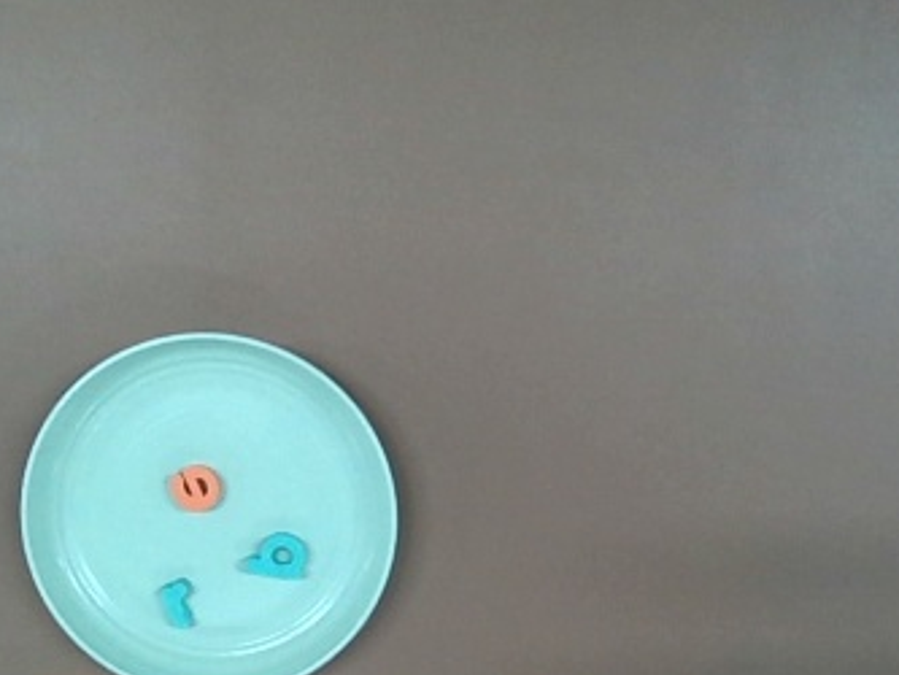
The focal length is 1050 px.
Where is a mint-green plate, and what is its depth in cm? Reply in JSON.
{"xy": [236, 406], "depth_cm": 56.2}
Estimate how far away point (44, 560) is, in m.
0.560
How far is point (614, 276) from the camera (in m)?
0.557
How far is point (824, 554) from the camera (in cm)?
58.4
